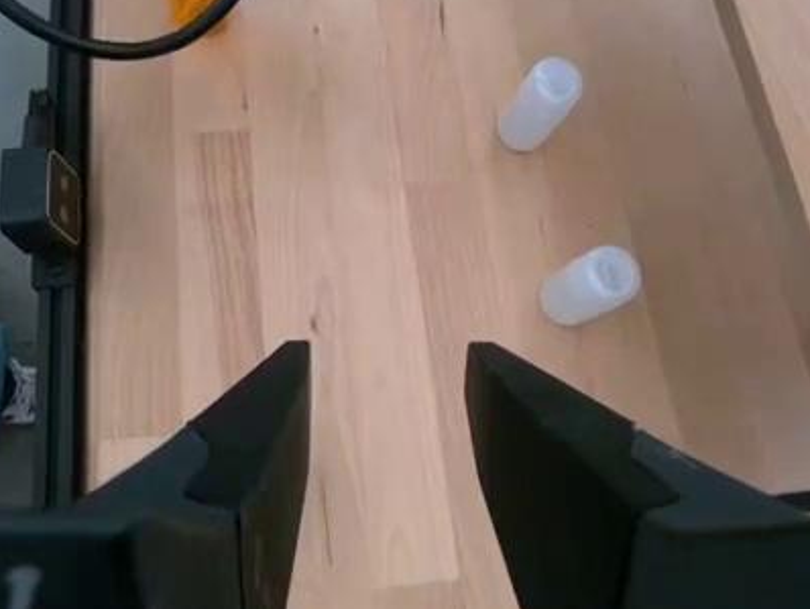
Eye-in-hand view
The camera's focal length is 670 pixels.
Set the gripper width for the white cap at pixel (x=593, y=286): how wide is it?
approx. 1.3 inches
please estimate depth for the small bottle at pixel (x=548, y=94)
approx. 14.7 inches
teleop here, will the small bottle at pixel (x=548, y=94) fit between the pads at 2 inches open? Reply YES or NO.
YES
